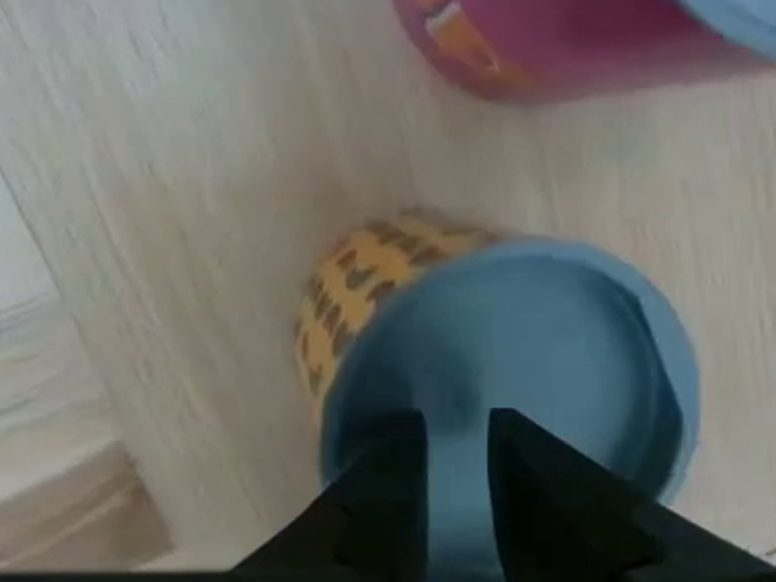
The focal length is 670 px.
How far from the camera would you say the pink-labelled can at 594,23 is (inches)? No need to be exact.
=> 3 in
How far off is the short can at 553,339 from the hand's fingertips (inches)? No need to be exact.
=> 1 in
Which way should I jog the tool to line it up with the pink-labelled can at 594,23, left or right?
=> Right
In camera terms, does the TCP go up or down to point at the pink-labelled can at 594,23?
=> Up
